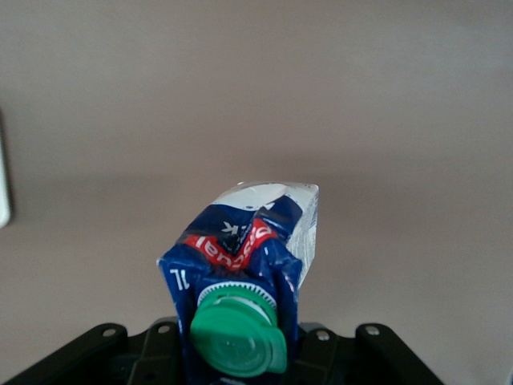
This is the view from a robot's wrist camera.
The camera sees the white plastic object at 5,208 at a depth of 0.512 meters.
